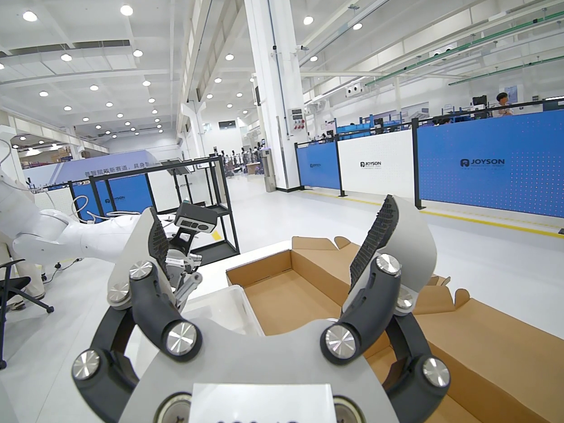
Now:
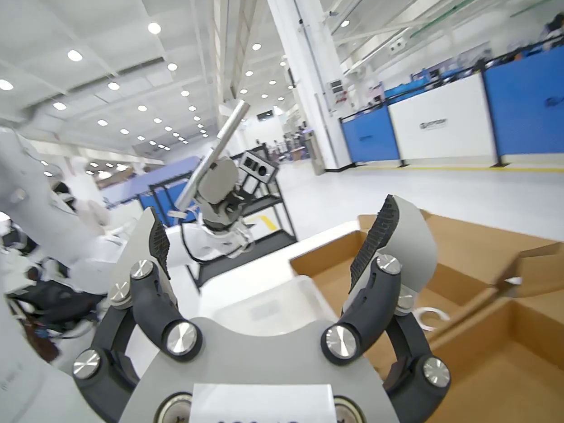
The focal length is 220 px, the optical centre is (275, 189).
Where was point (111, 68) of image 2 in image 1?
[68, 38]
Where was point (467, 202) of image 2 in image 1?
hidden
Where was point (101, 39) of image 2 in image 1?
[63, 8]
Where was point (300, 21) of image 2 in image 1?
[274, 46]
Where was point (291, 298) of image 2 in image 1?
[222, 304]
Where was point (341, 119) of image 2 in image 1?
[296, 144]
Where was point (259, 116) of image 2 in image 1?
[220, 124]
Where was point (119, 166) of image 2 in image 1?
[52, 145]
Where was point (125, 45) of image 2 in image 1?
[88, 20]
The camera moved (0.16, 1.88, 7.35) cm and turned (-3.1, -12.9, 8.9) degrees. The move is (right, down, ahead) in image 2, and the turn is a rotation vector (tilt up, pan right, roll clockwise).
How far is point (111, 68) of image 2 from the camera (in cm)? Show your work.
Match in image 1: (68, 38)
Lens distortion: too large to triangulate
Estimated depth ≈ 378.0 cm
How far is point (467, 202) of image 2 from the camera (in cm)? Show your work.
Match in image 1: hidden, so can't triangulate
Estimated depth ≈ 174.8 cm
